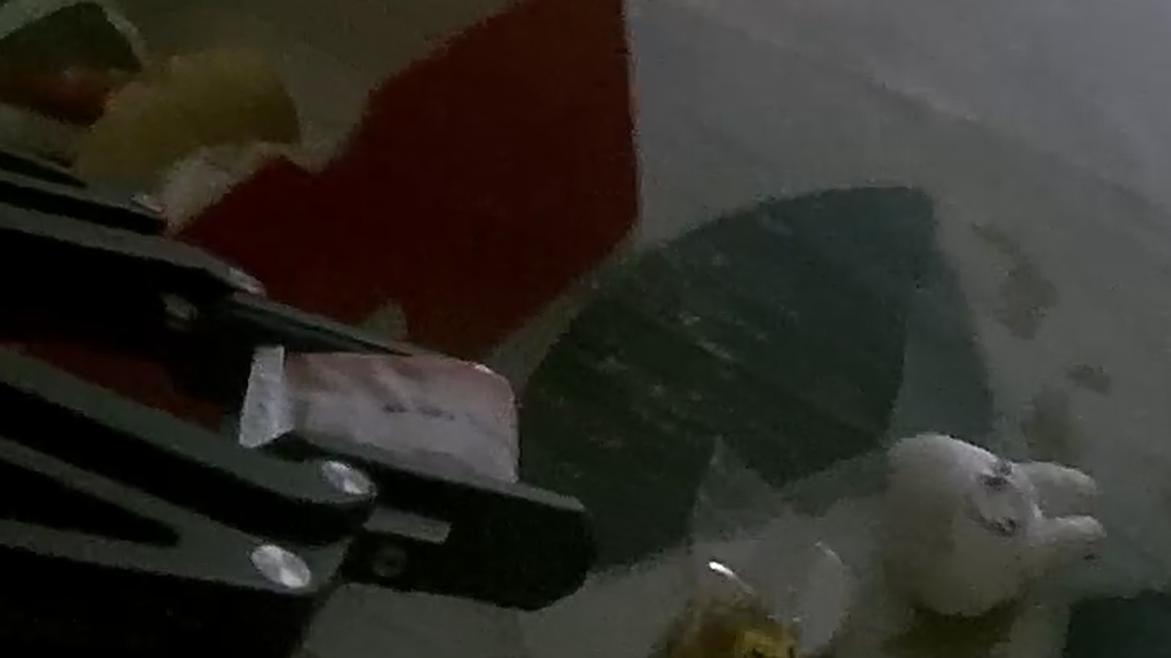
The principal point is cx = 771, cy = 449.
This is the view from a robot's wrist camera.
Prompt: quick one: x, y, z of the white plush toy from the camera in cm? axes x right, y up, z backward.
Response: (6.3, -2.3, -29.8)

